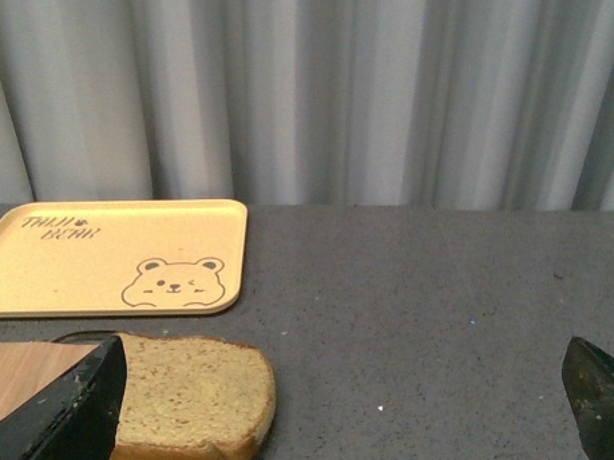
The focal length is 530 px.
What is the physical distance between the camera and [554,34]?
0.657 metres

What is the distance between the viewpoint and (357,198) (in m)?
0.766

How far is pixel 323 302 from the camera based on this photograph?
0.548m

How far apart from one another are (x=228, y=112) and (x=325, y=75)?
0.138 meters

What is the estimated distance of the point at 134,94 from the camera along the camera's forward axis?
0.681 m

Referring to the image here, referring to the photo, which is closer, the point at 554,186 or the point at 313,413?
the point at 313,413

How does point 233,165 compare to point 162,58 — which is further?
point 233,165

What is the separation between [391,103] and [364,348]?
0.334 meters

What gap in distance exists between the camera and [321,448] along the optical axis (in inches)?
15.53

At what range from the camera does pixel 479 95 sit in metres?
0.685

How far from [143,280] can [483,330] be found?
0.355 meters

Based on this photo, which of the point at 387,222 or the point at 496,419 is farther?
the point at 387,222

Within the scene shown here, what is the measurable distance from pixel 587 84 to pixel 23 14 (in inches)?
26.83

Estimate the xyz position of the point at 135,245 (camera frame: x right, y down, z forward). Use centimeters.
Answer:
(-20.7, 1.9, 63.8)

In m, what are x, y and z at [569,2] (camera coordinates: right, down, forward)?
(0.312, -0.271, 0.639)

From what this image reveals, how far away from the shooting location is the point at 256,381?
0.408m

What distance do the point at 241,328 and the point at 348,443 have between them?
0.162 metres

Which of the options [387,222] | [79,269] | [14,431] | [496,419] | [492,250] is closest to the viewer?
[14,431]

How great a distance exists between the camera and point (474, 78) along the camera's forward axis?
2.236ft

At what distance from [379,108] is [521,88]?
17.8 centimetres

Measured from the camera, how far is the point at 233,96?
2.299 feet

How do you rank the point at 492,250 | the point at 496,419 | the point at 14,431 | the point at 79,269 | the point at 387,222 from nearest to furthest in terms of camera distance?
the point at 14,431 < the point at 496,419 < the point at 79,269 < the point at 492,250 < the point at 387,222

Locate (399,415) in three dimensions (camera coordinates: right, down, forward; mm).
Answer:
(73, 147, 422)
